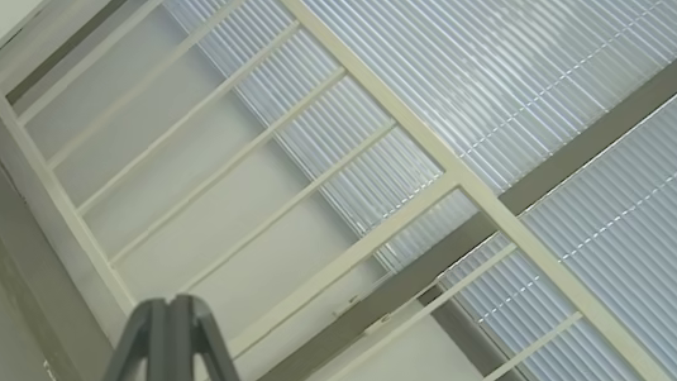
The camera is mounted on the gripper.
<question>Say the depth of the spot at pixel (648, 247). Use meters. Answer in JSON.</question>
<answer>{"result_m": 1.402}</answer>
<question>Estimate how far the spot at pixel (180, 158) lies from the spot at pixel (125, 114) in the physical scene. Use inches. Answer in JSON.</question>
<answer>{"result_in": 7.6}</answer>
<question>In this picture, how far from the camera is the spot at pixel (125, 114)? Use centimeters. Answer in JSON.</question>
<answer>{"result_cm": 142.5}</answer>
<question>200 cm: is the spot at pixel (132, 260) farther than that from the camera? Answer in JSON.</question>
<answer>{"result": false}</answer>
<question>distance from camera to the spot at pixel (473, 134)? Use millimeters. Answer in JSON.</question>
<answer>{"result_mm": 1469}</answer>
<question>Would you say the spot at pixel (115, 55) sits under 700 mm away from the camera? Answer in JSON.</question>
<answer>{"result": false}</answer>
